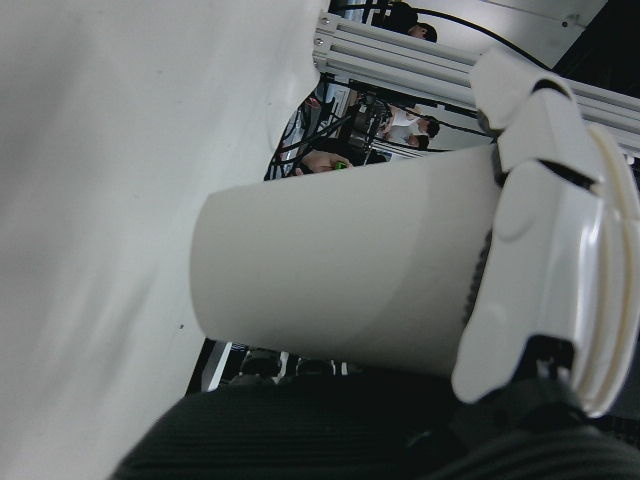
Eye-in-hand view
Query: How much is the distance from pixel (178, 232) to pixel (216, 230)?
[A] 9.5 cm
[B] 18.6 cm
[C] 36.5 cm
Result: B
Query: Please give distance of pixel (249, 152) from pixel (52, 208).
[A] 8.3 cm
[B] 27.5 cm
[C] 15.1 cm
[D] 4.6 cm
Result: B
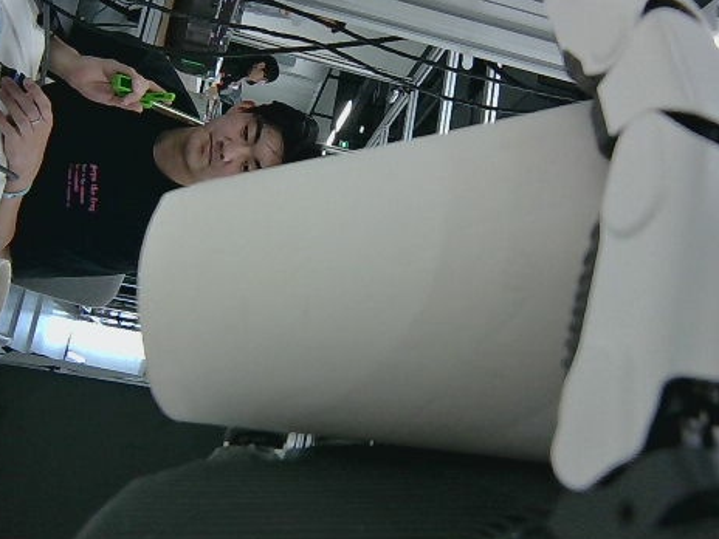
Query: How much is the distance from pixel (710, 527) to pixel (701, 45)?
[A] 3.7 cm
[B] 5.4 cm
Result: B
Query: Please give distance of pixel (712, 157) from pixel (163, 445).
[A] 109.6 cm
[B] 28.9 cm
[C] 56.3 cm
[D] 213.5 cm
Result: C
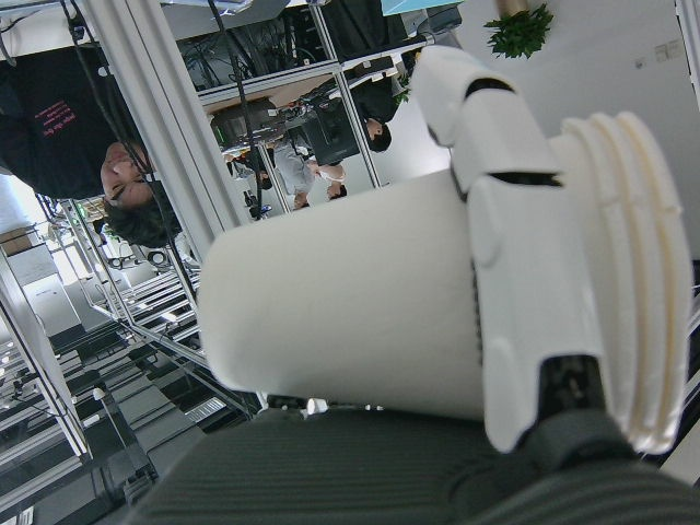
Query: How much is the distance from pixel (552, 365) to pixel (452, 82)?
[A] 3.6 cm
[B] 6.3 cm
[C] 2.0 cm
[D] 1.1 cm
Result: B
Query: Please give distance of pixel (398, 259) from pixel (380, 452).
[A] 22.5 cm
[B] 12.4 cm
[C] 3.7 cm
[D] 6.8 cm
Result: C
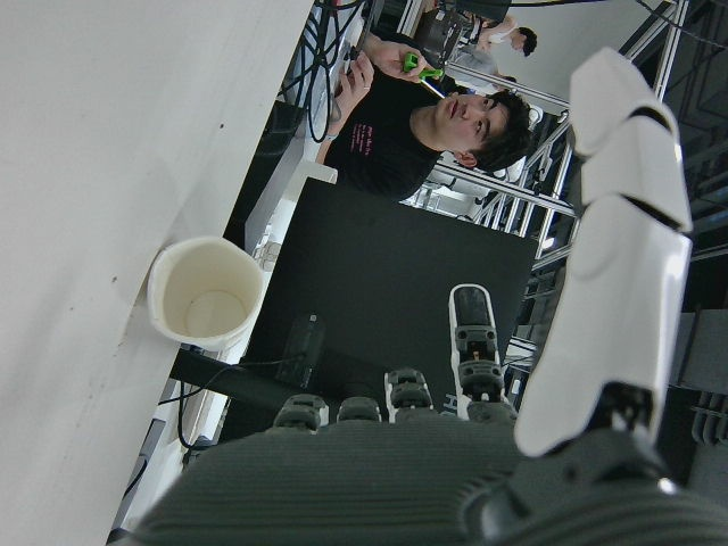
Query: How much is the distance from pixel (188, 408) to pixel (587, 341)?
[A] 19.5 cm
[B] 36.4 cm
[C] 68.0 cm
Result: C
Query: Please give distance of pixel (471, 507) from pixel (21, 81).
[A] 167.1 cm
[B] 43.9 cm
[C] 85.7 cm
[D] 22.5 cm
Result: D
